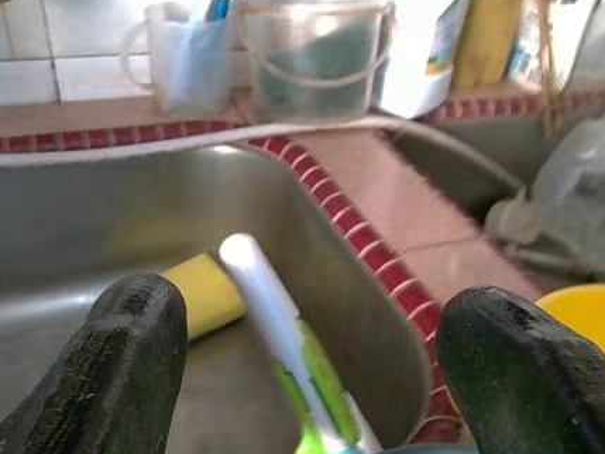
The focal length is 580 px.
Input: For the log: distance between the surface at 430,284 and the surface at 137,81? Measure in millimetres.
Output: About 322 millimetres.
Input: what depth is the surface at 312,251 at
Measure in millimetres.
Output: 414 millimetres, roughly.
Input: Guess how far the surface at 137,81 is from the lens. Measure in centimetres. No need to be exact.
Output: Somewhere near 50 centimetres.
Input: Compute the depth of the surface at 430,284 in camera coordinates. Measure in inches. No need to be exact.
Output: Depth: 13 inches.
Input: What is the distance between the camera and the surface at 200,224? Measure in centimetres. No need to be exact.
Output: The camera is 49 centimetres from the surface at 200,224.
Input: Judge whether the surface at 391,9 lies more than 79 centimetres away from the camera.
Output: No
